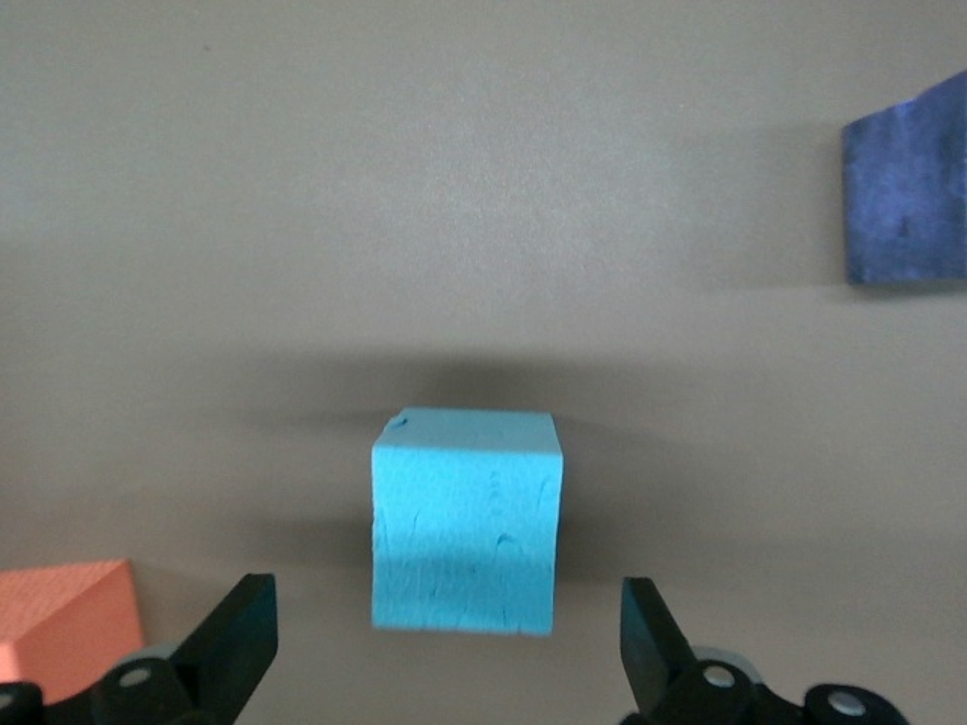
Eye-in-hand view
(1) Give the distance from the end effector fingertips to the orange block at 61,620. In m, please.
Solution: approx. 0.153 meters
